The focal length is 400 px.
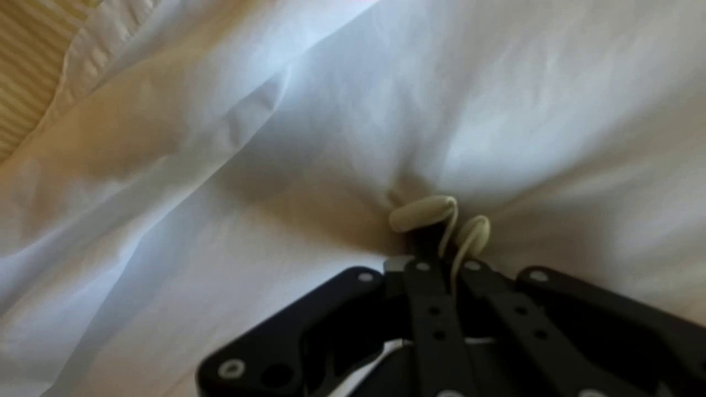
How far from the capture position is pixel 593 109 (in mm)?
125

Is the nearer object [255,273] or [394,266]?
[394,266]

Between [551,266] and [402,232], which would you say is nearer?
[551,266]

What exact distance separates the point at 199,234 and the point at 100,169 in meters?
0.053

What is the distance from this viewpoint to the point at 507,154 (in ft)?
0.449

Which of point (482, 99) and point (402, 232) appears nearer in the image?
point (482, 99)

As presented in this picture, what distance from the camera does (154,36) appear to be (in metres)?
0.173

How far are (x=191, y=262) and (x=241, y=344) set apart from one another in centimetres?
13.0

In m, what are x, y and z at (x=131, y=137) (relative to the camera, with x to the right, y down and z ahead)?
(-0.089, -0.026, 0.162)

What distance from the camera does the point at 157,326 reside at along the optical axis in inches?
9.06

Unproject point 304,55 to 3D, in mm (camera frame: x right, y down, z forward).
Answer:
(-20, -58, 161)

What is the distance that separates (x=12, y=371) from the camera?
0.899ft

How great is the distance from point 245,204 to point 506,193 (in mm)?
114

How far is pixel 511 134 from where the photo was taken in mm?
135

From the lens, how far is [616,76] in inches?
4.79

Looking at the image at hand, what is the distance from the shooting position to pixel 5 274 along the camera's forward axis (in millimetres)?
240

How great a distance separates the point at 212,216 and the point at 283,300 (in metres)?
0.054

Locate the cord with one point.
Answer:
(449,228)
